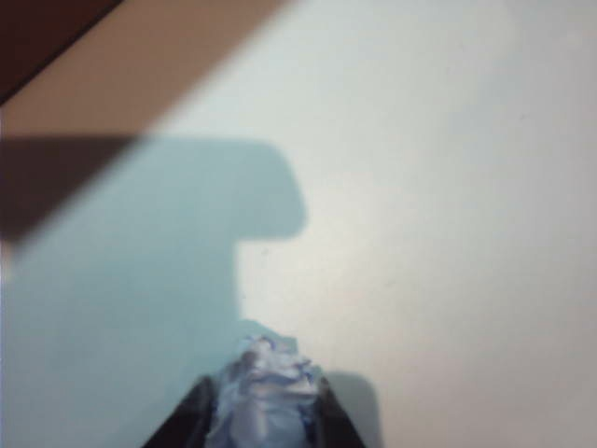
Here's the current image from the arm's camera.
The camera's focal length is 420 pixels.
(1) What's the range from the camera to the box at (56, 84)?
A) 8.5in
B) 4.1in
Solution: B) 4.1in
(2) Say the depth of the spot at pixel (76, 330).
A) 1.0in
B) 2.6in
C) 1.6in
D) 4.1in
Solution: D) 4.1in
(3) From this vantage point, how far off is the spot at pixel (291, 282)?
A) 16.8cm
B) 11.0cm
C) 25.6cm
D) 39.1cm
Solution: B) 11.0cm
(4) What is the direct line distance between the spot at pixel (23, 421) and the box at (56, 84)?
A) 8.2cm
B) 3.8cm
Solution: A) 8.2cm
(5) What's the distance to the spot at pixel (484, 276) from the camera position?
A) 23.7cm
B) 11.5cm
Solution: B) 11.5cm
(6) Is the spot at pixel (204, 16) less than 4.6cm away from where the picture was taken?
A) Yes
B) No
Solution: B) No
